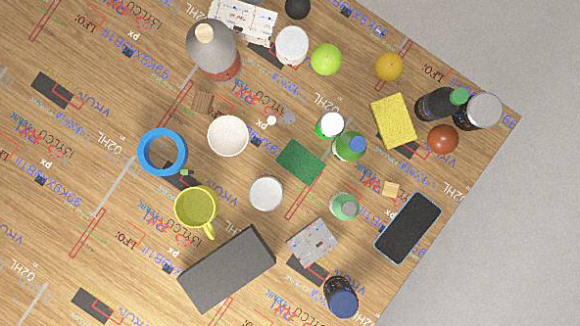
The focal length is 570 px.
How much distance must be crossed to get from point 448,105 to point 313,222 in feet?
1.248

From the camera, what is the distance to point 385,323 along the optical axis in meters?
1.904

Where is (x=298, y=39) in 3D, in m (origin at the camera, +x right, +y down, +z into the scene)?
(0.017, -0.254, 1.173)

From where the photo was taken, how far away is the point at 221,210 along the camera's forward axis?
1.269m

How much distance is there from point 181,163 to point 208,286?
27.1 cm

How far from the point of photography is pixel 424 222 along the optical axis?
1.269m

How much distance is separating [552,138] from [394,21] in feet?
2.147

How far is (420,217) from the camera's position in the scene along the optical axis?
49.94 inches

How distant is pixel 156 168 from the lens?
4.000 ft

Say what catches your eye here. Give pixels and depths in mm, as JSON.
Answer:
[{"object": "phone", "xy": [407, 227], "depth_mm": 1268}, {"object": "bowl", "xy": [227, 135], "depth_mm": 1266}, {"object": "sponge", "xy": [393, 120], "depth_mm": 1250}]

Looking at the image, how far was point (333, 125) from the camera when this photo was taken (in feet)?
3.740

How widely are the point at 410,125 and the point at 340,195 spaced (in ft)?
0.761

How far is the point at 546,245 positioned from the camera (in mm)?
1915

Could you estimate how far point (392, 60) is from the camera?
1.220 metres

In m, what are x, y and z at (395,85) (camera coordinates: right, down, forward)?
(0.234, -0.172, 1.277)
